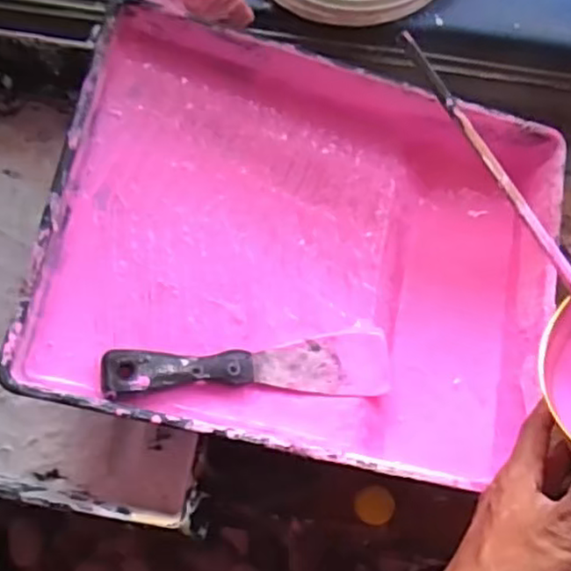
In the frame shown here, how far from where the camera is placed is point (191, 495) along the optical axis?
43.7cm

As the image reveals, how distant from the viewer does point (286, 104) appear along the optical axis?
518 millimetres

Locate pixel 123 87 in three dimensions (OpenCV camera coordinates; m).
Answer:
(-0.116, -0.142, 0.482)

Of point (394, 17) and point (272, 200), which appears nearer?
point (272, 200)

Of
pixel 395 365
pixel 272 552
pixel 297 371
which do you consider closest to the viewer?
pixel 297 371

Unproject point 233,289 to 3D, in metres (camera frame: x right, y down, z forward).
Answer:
(-0.037, 0.003, 0.474)

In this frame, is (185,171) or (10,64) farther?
(10,64)

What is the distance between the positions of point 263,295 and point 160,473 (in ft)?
0.483

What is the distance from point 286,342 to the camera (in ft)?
1.551

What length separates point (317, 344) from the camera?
480 mm

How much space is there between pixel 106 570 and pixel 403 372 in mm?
931

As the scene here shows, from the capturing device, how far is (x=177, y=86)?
0.493m

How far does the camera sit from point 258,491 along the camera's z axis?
51.5 cm

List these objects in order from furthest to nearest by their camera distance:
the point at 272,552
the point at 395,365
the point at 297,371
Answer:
1. the point at 272,552
2. the point at 395,365
3. the point at 297,371

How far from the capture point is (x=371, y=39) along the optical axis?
1.897 ft

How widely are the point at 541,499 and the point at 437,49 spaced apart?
0.380 m

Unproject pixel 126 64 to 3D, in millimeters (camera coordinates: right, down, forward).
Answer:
(-115, -160, 485)

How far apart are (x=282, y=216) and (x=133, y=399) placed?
0.570ft

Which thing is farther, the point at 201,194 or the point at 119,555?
the point at 119,555

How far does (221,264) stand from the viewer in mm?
476

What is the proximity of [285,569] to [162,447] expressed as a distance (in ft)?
2.645

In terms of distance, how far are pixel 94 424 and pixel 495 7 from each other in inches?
18.84

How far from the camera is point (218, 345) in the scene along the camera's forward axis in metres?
0.458
